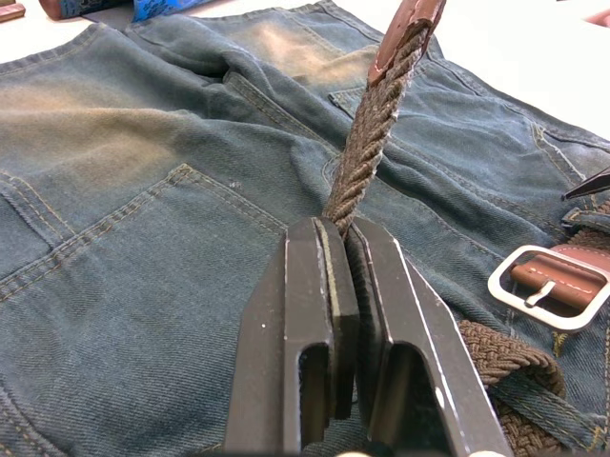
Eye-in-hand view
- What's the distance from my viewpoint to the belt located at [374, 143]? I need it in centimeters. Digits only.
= 8.8
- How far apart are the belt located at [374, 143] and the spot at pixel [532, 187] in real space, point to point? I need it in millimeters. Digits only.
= 235
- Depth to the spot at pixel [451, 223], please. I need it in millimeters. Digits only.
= 226
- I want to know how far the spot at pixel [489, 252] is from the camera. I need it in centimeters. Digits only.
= 21.3
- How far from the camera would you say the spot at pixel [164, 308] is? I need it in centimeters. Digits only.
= 17.8
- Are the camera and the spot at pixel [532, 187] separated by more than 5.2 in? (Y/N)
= Y
